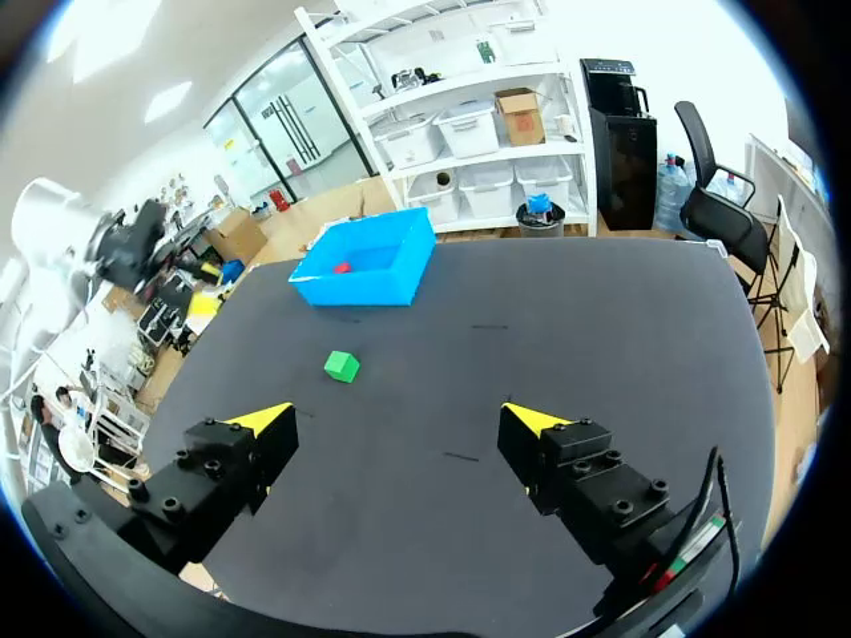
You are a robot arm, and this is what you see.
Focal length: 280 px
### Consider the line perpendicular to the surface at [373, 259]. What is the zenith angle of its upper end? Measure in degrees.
2°

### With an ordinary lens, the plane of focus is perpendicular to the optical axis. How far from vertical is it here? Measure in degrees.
45°

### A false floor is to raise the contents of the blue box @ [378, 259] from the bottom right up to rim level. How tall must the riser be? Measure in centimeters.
7 cm

